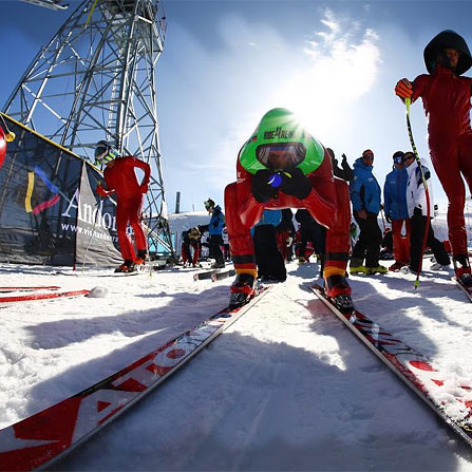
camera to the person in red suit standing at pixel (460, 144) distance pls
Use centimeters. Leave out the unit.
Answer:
291
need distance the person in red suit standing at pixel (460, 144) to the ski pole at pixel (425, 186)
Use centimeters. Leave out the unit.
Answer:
61
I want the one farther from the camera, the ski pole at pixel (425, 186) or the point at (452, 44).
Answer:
point at (452, 44)
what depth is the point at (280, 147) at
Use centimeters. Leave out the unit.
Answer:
224
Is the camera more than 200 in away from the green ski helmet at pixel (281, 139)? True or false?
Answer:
false
